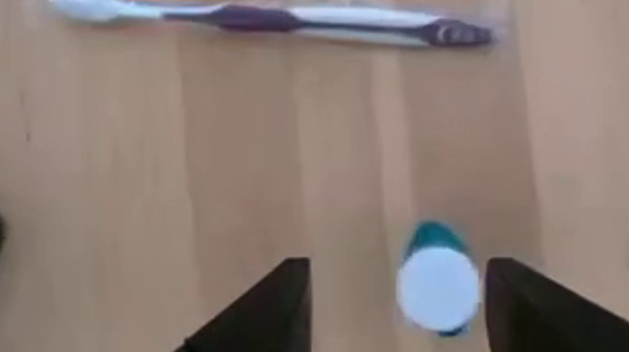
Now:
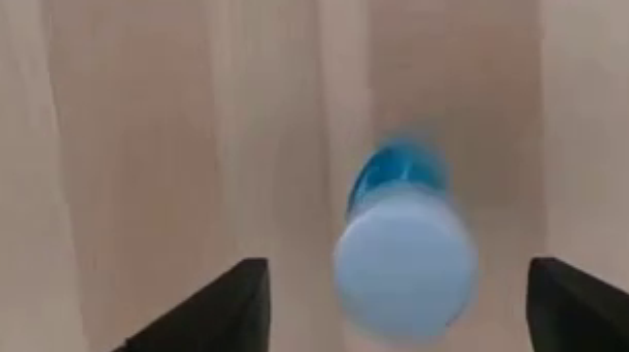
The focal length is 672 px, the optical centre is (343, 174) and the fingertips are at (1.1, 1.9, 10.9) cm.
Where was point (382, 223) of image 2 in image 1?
[423, 269]
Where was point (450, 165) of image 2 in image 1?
[474, 245]
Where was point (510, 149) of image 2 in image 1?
[517, 235]
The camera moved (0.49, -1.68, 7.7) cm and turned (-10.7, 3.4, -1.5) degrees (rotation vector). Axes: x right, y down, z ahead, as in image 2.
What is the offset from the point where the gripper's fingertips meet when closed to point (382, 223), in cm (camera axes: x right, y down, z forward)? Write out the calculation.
Match in image 1: (423, 269)
Lens distortion: small
With the camera's turn undone = (423, 269) rotated by (10.7, -3.4, 1.5) degrees = (381, 144)
Parallax in y = 144 - 223 = -79 px
Pixels from centre = 144 - 174 = -30 px
Depth = (focal length * move down - pixels from centre * move ahead) / parallax = (672 * (-1.68) - (-30) * 7.7) / (-79) = (-1128.96 - (-231)) / (-79) = -897.96 / (-79) = 11.4 cm
Right of the camera = (x - centre x) * depth / focal length = (382 - 343) * 11.4 / 672 = 0.7 cm
Down from the camera = (y - centre y) * depth / focal length = (223 - 174) * 11.4 / 672 = 0.8 cm
From the fingertips = (right, down, depth) - fingertips = (0.7, 0.8, 11.4) - (1.1, 1.9, 10.9) = (-0.4, -1.1, 0.5) cm
If I closed now, would that point be between the fingertips? maybe
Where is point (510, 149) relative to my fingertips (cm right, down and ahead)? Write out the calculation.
Match in image 1: (517, 235)
Lens distortion: small
With the camera's turn undone = (517, 235) rotated by (10.7, -3.4, 1.5) degrees = (475, 113)
Parallax in y = 113 - 149 = -36 px
Pixels from centre = 113 - 174 = -61 px
Depth = (focal length * move down - pixels from centre * move ahead) / parallax = (672 * (-1.68) - (-61) * 7.7) / (-36) = (-1128.96 - (-469.7)) / (-36) = -659.26 / (-36) = 18.3 cm
Right of the camera = (x - centre x) * depth / focal length = (510 - 343) * 18.3 / 672 = 4.5 cm
Down from the camera = (y - centre y) * depth / focal length = (149 - 174) * 18.3 / 672 = -0.7 cm
From the fingertips = (right, down, depth) - fingertips = (4.5, -0.7, 18.3) - (1.1, 1.9, 10.9) = (3.4, -2.6, 7.4) cm
If I closed now, would that point be between the fingertips? no
